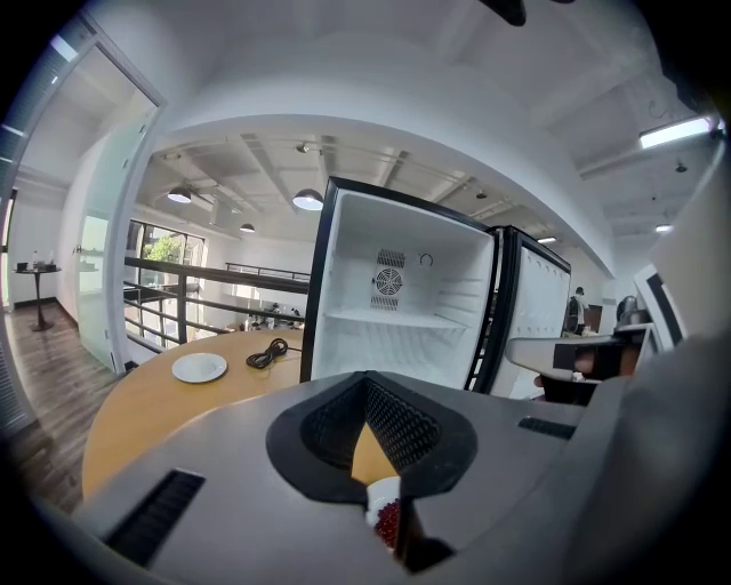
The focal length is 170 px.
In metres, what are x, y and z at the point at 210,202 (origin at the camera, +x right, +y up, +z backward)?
(-3.618, 2.075, -3.119)

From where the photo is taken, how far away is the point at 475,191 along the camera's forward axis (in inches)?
116.12

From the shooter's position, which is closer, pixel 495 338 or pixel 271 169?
pixel 495 338

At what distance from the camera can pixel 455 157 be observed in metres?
1.046

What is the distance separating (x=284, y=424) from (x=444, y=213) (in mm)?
386

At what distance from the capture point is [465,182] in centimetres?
280.0

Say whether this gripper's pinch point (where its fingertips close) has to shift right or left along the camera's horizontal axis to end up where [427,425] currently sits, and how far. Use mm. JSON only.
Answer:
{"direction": "right", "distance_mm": 19}

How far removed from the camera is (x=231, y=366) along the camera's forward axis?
1.317 ft

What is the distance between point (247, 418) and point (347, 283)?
17.72 inches

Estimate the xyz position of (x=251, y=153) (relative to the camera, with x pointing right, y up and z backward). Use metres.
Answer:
(-2.080, 2.571, -2.457)

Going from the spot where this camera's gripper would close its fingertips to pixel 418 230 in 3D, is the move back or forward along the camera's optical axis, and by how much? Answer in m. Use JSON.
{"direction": "forward", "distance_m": 0.277}

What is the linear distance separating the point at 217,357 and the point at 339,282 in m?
0.428

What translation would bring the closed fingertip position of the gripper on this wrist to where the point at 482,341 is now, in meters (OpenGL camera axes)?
(0.278, -0.070, -0.244)

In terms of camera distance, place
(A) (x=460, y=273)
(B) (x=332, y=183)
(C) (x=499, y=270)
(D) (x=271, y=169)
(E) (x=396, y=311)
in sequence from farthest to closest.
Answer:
(D) (x=271, y=169), (E) (x=396, y=311), (A) (x=460, y=273), (C) (x=499, y=270), (B) (x=332, y=183)

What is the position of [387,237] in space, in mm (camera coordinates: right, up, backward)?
(72, 145, -469)

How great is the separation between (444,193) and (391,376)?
4.359m

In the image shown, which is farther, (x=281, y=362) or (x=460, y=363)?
(x=281, y=362)

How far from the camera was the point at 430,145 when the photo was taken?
3.280 ft

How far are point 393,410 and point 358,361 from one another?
0.445m

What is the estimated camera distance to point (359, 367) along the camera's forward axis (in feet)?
1.525

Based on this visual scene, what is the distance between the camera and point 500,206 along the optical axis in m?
3.073

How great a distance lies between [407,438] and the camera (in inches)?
2.63

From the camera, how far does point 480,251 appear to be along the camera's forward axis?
0.372 m

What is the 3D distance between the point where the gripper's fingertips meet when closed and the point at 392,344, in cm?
44.8

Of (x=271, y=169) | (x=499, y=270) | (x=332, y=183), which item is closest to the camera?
(x=332, y=183)

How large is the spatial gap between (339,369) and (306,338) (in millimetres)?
196

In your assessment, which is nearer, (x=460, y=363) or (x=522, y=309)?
(x=522, y=309)
